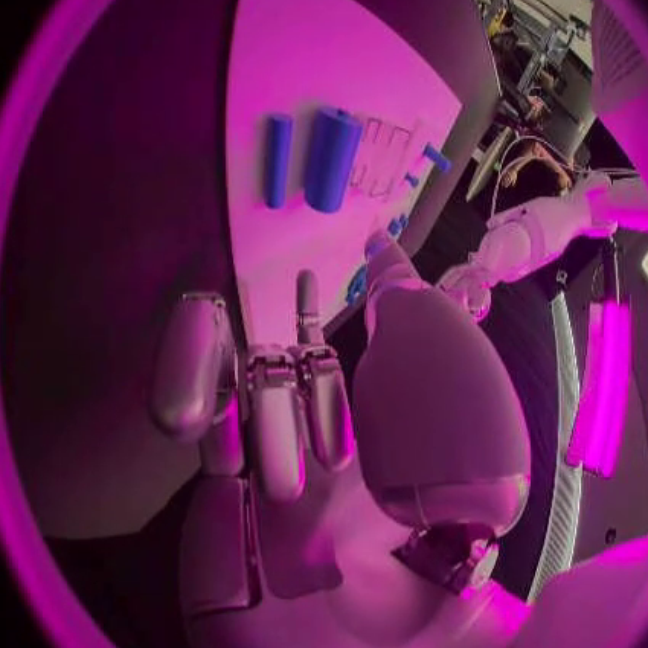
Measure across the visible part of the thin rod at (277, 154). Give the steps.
Physical span: about 4.7 cm
Edges: (275, 208), (280, 115)
Span in pixels = sqrt((280 - 275)^2 + (208 - 115)^2) = 93 px
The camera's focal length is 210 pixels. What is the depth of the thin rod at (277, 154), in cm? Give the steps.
Distance from the camera = focal length * physical span / span in pixels = 210 * 4.7 / 93 = 10.6 cm
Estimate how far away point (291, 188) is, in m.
0.14
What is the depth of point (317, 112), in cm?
11.2
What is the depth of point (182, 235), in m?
0.10
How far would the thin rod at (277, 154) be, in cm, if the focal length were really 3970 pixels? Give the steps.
Distance from the camera = focal length * physical span / span in pixels = 3970 * 4.7 / 93 = 200.6 cm
